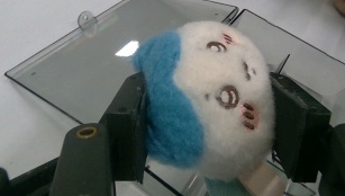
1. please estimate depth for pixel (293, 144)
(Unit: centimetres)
Roughly 7.8 centimetres.
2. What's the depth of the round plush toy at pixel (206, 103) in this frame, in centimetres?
Close to 8.1 centimetres.
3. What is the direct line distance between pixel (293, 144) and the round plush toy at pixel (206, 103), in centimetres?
~3.1 centimetres
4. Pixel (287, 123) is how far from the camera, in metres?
It's 0.081 metres away.
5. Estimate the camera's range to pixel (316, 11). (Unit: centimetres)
About 33.1 centimetres from the camera.
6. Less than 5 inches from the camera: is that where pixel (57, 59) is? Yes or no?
No.
